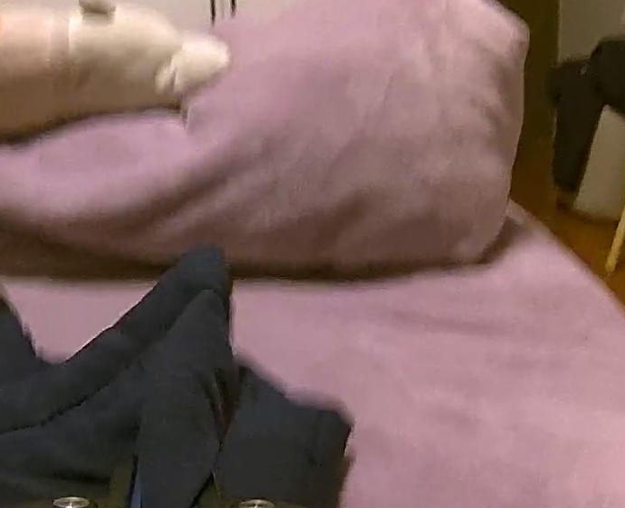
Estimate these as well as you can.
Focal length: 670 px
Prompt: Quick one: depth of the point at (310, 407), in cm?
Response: 33.4 centimetres

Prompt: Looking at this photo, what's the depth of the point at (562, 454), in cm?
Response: 35.9 centimetres

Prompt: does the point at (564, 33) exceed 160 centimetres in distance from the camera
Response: yes

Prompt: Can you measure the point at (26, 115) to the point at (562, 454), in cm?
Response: 55.3 centimetres

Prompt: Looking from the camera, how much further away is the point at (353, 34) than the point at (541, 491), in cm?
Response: 24.8 centimetres

